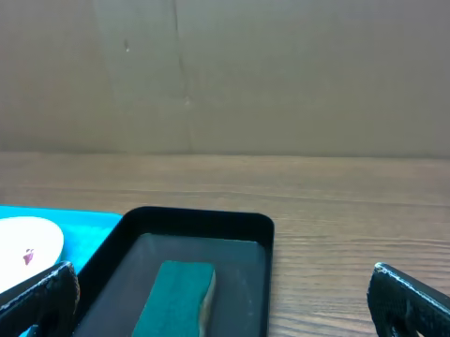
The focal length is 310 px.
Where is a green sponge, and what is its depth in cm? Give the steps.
Location: (174, 315)
Edge pixels: (149, 296), (209, 307)
Size in the image = √((209 − 149)² + (307 − 296)²) = 61 px
Physical size ≈ 5.6 cm
Depth = focal length × physical size / size in the image = 310 × 5.6 / 61 = 28.5 cm
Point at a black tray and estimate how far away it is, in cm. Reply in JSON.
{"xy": [225, 239], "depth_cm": 38.8}
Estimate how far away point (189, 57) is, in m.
0.562
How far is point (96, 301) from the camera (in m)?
0.310
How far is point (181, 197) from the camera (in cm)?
49.4
